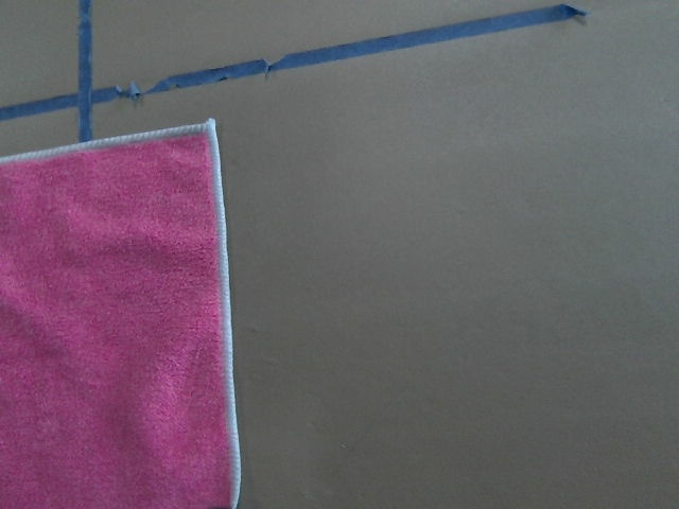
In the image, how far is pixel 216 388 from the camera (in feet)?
0.92

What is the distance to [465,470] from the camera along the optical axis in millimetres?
256

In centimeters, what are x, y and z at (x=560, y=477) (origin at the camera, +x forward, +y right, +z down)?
(24.9, 11.2, 11.5)

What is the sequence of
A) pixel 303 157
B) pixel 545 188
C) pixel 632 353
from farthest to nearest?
pixel 303 157, pixel 545 188, pixel 632 353

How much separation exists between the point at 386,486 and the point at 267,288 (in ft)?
0.41

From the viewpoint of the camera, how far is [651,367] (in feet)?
0.83

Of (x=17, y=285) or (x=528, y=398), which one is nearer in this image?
(x=528, y=398)

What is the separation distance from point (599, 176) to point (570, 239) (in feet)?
0.13

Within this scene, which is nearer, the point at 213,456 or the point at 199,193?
the point at 213,456

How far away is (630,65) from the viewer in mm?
283

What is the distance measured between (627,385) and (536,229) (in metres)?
0.09

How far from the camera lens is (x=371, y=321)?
0.28 metres

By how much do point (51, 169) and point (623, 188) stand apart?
351mm

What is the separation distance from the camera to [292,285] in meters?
0.29

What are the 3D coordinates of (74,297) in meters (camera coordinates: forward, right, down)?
(0.303, -0.164, 0.028)

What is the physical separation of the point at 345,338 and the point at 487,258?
92mm

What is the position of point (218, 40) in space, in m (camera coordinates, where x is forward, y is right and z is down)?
(0.325, -0.081, -0.141)

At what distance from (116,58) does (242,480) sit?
28.4 cm

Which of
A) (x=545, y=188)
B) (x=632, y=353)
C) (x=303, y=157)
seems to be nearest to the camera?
(x=632, y=353)

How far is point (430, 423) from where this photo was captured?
0.26m

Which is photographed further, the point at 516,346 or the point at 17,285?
the point at 17,285

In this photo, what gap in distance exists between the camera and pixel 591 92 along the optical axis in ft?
0.93

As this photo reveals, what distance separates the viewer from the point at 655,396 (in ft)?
0.82
